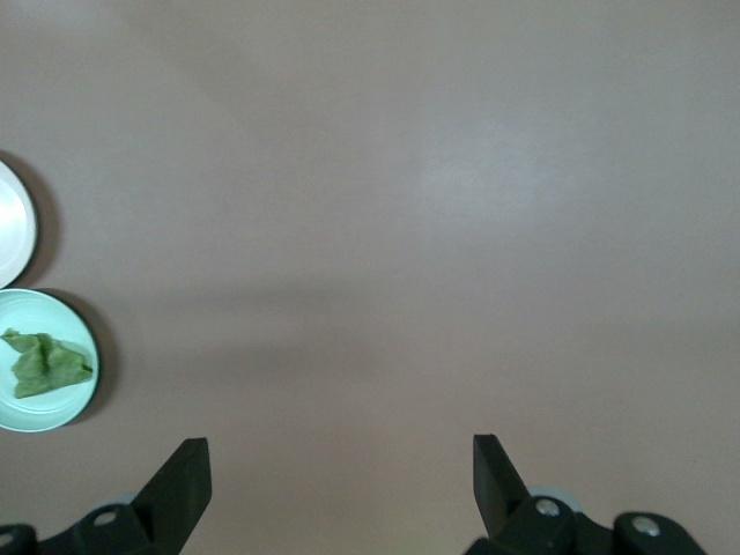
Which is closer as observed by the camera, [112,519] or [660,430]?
[112,519]

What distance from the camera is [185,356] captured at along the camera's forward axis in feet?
2.007

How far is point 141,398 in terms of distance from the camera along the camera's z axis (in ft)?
2.037

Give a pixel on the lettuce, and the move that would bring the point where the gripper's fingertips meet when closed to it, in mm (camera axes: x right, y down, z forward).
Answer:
(43, 362), offset (-429, 51, 428)

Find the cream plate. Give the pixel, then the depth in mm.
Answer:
[13, 236], 587 mm

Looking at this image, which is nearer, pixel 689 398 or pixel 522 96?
pixel 522 96

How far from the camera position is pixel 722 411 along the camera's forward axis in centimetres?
60.7

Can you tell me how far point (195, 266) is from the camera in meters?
0.596

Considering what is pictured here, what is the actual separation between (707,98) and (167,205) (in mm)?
703

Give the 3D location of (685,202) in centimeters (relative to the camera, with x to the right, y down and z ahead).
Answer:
(40.3, -9.9, 57.3)

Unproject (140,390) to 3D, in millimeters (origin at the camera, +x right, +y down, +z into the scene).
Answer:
(-324, 155, 619)

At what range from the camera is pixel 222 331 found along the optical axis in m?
0.606

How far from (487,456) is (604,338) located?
54.2cm

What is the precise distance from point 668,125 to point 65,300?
0.826 metres

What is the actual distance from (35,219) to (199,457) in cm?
59.6

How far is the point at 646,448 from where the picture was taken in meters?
0.615

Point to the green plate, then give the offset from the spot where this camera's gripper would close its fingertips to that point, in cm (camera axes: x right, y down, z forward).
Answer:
(63,405), offset (-41.6, 11.4, 44.7)

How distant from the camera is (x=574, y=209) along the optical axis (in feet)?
1.892

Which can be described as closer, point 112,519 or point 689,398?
point 112,519

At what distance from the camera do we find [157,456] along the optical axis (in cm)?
63.1
